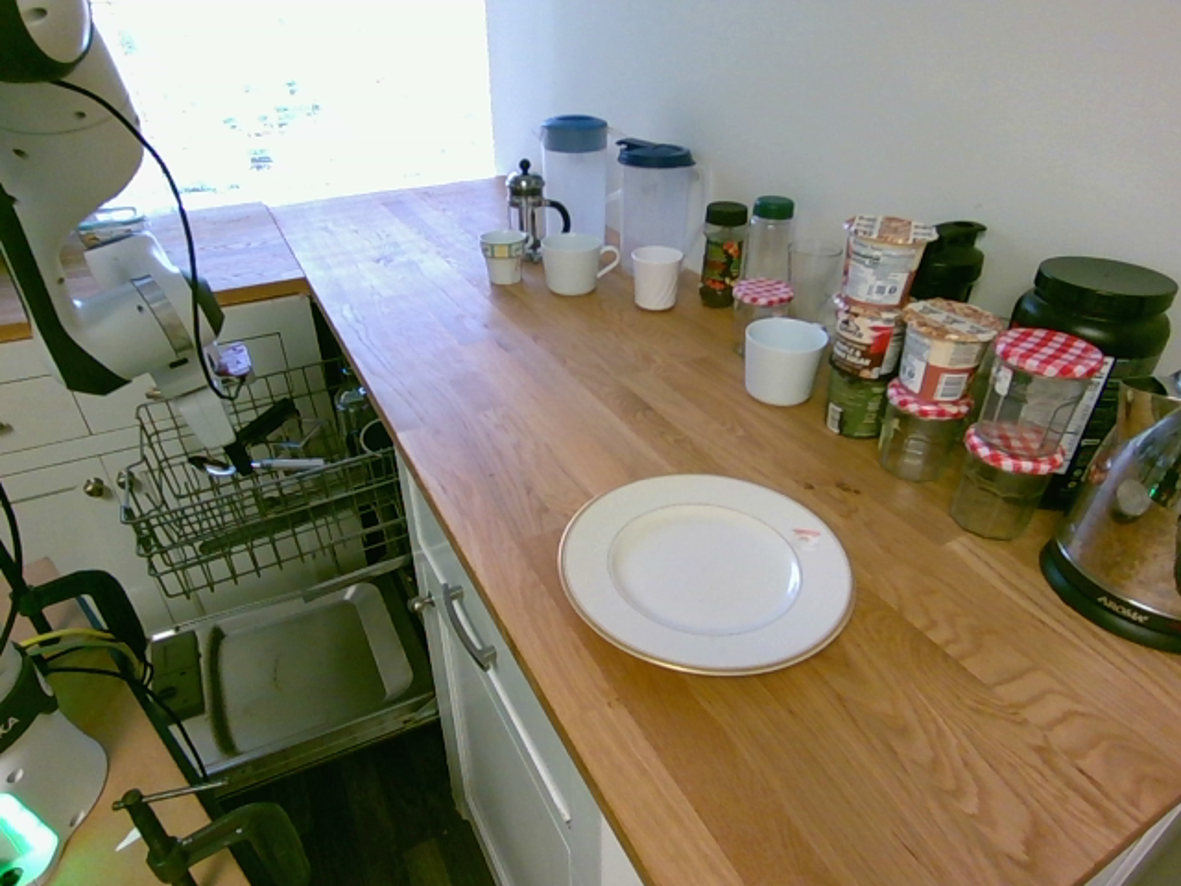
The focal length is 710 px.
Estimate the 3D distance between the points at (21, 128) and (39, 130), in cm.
1.4
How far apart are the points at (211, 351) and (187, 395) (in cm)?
6.9
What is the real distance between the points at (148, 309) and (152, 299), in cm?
1.1
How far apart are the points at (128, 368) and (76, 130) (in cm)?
26.8
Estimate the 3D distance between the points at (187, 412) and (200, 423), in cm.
1.9
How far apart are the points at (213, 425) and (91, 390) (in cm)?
14.3
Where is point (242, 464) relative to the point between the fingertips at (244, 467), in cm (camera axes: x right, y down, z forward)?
0.4, -0.6, -1.4
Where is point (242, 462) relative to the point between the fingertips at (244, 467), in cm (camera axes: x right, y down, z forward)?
0.5, -0.8, -1.6
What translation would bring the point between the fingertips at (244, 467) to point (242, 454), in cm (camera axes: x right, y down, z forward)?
0.9, -1.9, -2.3
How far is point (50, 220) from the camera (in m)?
0.631
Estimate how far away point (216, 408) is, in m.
0.878
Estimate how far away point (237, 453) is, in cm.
100.1
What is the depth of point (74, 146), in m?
0.592
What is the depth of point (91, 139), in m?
0.597
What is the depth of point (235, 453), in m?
1.000
